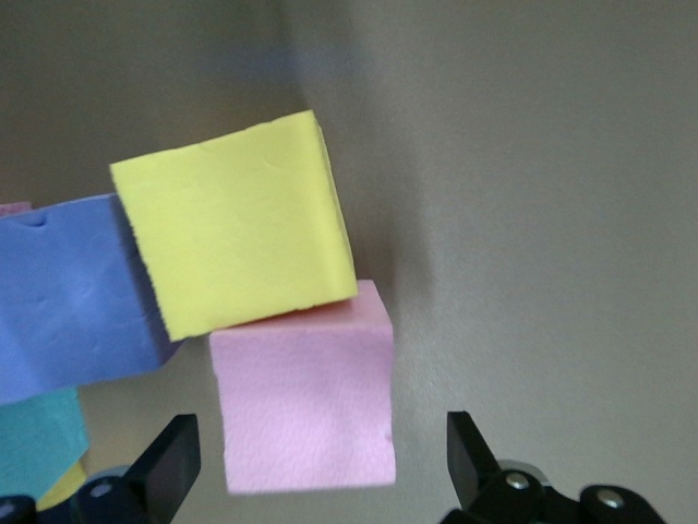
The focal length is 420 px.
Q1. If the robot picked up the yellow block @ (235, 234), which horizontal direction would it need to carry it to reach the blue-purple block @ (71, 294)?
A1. left

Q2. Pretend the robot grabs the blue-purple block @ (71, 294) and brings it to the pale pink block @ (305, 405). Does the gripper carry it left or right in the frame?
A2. right

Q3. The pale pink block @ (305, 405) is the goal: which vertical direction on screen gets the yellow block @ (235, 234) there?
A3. down

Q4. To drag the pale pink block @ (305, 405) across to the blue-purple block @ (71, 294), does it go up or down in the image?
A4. up

